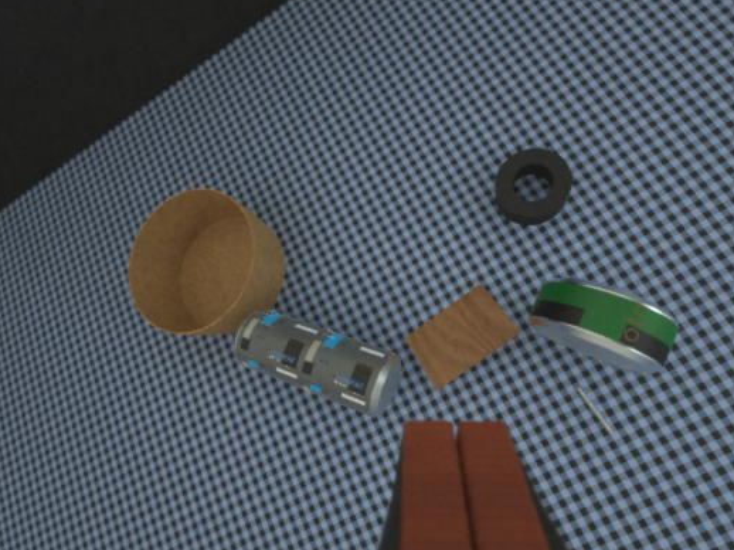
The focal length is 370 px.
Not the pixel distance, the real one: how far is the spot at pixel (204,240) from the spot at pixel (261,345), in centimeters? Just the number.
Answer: 16.5
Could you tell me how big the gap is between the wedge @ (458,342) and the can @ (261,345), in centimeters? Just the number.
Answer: 1.4
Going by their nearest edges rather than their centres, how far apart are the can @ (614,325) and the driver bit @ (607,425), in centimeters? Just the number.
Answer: 2.4
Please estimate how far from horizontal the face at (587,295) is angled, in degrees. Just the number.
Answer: 25
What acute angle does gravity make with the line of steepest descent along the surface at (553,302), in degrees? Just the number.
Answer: 37
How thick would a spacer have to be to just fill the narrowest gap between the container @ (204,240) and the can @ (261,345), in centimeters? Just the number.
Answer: 0.7
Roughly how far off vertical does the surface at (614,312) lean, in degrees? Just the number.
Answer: 87
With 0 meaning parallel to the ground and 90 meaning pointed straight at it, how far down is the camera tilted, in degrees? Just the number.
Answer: 67
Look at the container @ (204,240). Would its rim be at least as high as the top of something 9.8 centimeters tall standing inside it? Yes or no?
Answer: No.
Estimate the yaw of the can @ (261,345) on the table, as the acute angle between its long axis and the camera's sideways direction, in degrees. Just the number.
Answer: 20
